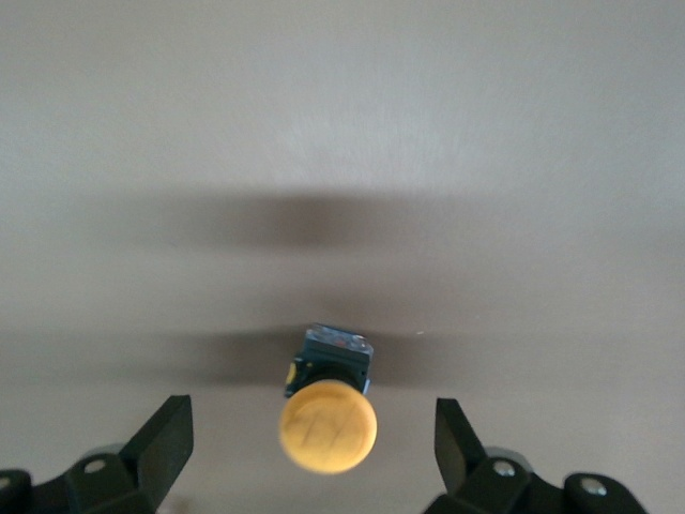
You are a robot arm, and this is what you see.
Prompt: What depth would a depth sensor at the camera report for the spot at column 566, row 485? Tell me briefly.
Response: Maybe 9.8 cm.

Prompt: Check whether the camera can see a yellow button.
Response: Yes

